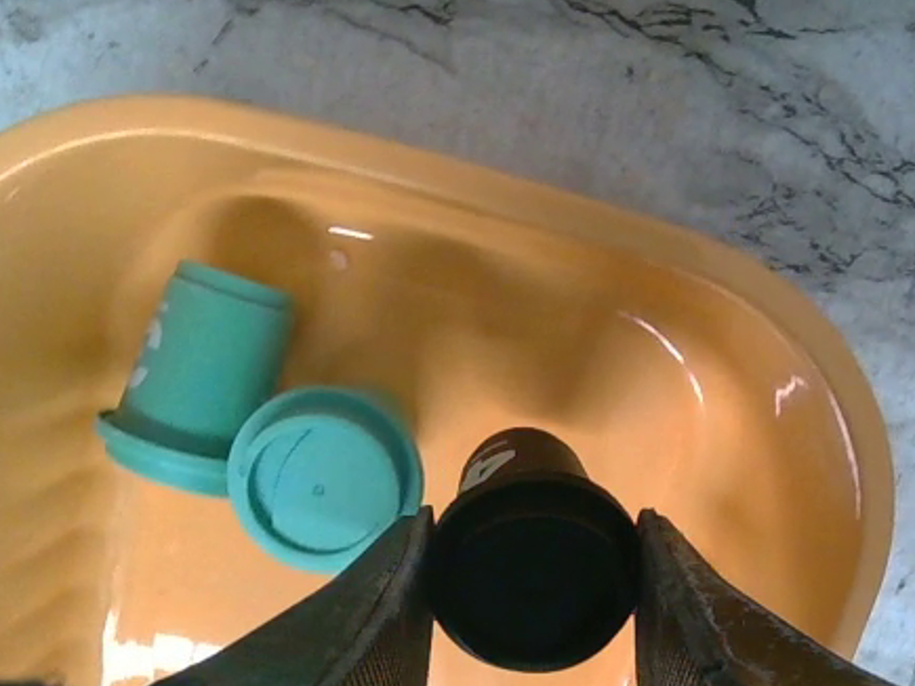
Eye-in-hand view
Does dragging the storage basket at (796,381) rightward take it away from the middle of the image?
yes
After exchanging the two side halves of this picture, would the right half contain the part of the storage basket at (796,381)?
no
